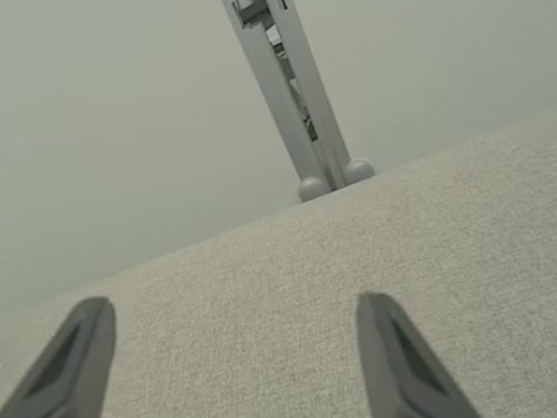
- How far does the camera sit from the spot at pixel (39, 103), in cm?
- 88 cm
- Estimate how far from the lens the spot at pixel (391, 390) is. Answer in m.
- 0.09 m
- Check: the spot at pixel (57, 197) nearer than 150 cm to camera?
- Yes
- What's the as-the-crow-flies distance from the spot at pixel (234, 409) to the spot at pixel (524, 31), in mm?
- 684 mm
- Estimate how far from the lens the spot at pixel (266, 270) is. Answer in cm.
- 44 cm
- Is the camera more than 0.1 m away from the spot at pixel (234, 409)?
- Yes
